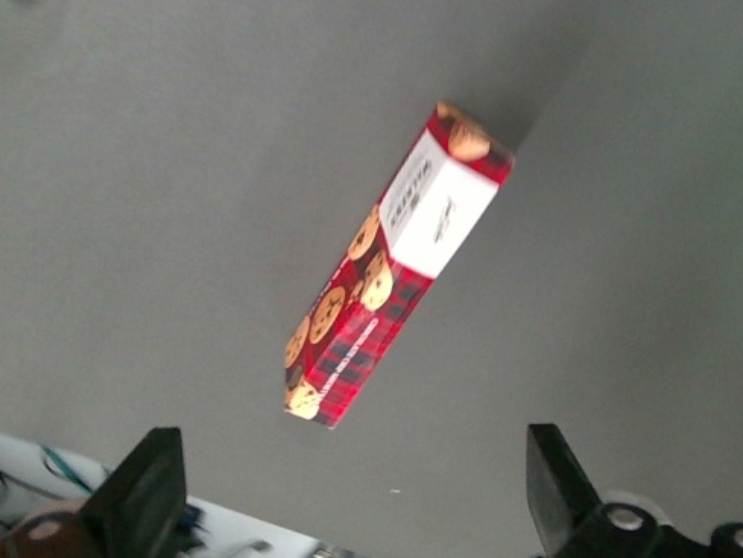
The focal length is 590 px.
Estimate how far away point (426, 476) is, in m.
0.58
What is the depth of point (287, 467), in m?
0.56
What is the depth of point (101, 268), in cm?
46.3
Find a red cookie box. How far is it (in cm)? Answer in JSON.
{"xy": [392, 268], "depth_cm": 38.8}
